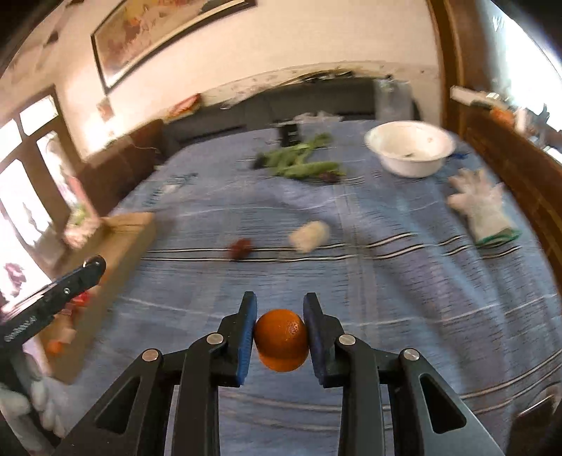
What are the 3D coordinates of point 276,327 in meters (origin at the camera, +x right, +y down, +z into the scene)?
(-0.001, 0.039, 0.092)

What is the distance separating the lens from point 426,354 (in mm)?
116

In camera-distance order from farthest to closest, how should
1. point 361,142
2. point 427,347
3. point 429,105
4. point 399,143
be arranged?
point 429,105, point 361,142, point 399,143, point 427,347

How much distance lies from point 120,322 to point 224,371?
230 millimetres

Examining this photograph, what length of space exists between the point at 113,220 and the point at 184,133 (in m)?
1.34

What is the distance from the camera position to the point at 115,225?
0.36m

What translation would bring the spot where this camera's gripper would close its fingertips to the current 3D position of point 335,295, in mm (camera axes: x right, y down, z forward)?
(49, 10, 49)

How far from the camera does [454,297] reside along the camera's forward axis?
12.8cm

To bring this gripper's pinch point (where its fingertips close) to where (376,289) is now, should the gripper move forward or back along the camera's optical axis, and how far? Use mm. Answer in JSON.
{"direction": "forward", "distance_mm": 43}

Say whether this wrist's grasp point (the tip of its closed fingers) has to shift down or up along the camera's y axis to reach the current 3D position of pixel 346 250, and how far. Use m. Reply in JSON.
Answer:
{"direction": "up", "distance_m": 0.028}

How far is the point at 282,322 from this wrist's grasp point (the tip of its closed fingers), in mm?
36

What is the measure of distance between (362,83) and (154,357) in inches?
53.70

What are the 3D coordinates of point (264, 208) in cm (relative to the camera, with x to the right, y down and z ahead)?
(-1.8, -4.5, 28.5)

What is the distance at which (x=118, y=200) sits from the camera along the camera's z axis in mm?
1291

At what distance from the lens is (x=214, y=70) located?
1.19 metres

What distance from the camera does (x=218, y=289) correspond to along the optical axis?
21.3 centimetres

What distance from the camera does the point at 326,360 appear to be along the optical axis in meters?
0.07

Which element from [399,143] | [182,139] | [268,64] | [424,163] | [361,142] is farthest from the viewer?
[182,139]

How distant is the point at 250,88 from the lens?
1.14 m

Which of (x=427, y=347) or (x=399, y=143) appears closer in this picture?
(x=427, y=347)

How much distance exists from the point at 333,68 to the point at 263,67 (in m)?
0.47

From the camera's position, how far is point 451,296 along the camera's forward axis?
0.13 m

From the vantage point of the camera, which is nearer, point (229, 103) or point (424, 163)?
point (424, 163)

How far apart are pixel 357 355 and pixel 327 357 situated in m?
0.01

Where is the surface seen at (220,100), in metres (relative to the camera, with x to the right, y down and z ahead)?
(-0.443, -1.087, 1.356)

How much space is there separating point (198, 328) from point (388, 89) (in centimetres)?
50.0

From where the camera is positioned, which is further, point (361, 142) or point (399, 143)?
point (361, 142)
